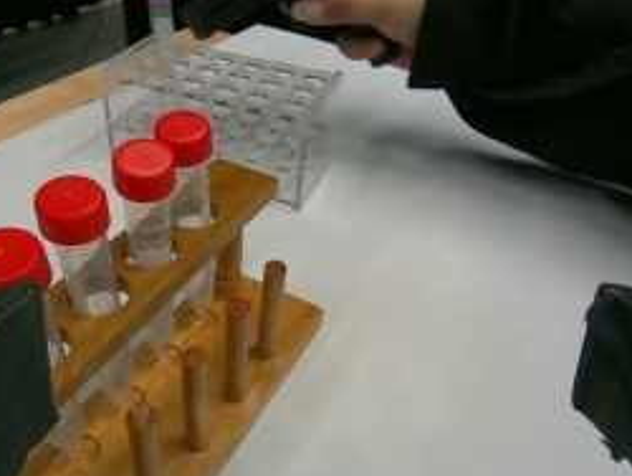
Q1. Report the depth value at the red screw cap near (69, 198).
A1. 15.9 centimetres

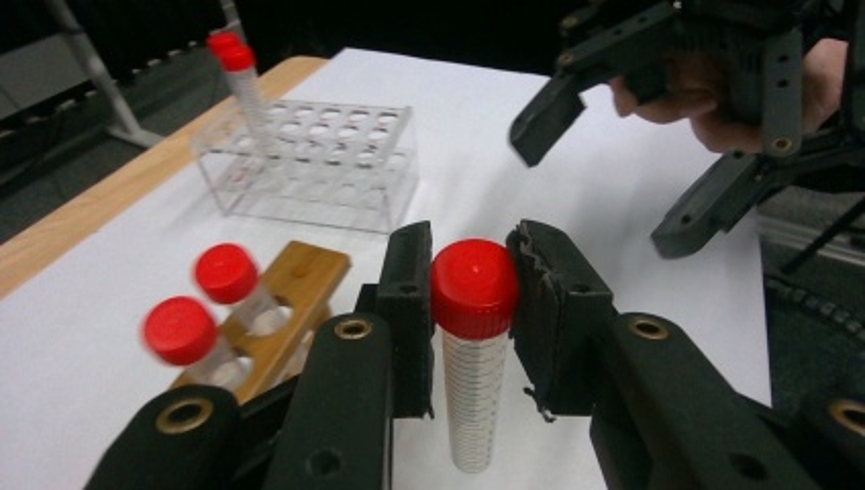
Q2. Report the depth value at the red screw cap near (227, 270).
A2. 15.6 centimetres

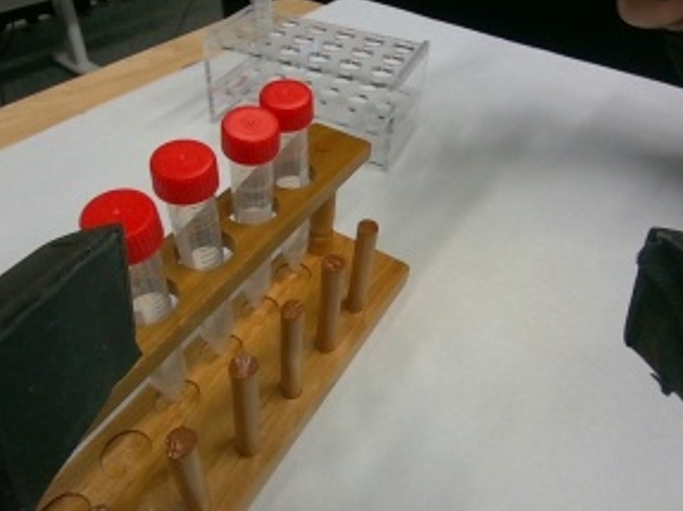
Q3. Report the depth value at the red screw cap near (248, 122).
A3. 18.0 centimetres

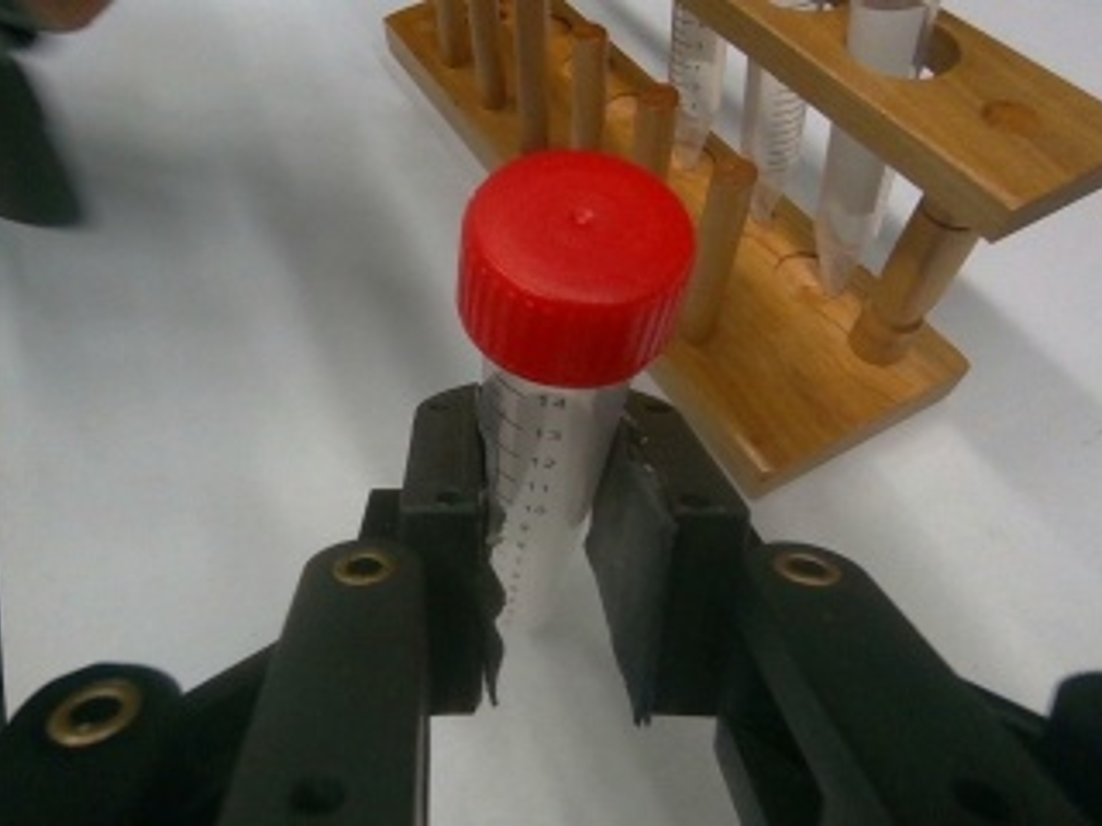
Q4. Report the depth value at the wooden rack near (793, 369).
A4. 19.9 centimetres

